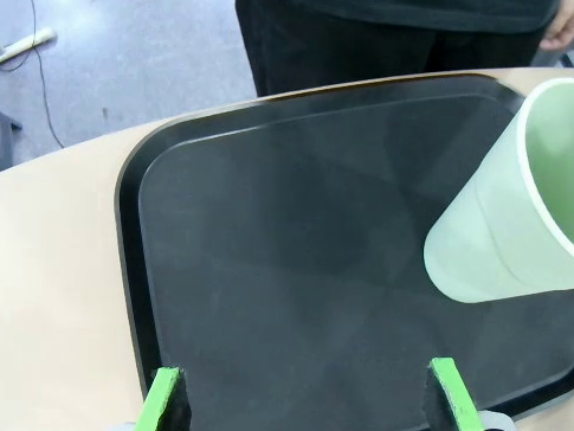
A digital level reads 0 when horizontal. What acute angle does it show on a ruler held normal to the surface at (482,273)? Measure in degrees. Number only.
8
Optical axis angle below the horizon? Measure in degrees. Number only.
72
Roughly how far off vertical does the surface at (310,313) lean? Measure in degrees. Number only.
89
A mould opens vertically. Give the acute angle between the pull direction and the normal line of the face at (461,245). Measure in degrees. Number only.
83
